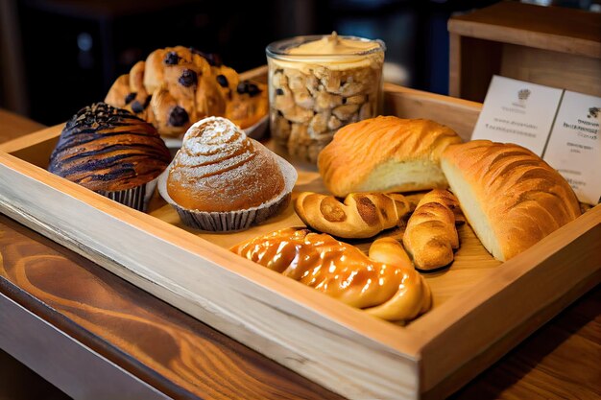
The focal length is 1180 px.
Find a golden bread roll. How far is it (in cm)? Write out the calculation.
Position in the image: (345, 270)
Edge pixels: (235, 246), (429, 297)
Size in the image = sqrt((429 - 235)**2 + (297 - 246)**2) = 201 px
Physical size ~ 12.2 cm
Distance = focal length * physical size / size in the image = 1180 * 12.2 / 201 = 71.6 cm
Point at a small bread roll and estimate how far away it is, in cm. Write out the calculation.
Position in the image: (351, 213)
Edge pixels: (297, 213), (410, 211)
Size in the image = sqrt((410 - 297)**2 + (213 - 211)**2) = 113 px
Physical size ~ 7.8 cm
Distance = focal length * physical size / size in the image = 1180 * 7.8 / 113 = 81.5 cm
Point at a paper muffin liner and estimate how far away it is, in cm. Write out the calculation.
Position in the image: (234, 216)
Edge pixels: (180, 215), (291, 196)
Size in the image = sqrt((291 - 180)**2 + (215 - 196)**2) = 113 px
Physical size ~ 8.0 cm
Distance = focal length * physical size / size in the image = 1180 * 8.0 / 113 = 83.5 cm
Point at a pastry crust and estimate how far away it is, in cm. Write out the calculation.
Position in the image: (386, 156)
Edge pixels: (318, 166), (460, 142)
Size in the image = sqrt((460 - 318)**2 + (166 - 142)**2) = 144 px
Physical size ~ 10.6 cm
Distance = focal length * physical size / size in the image = 1180 * 10.6 / 144 = 86.9 cm
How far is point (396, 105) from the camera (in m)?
0.99
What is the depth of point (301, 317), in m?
0.66
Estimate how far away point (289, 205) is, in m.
0.87
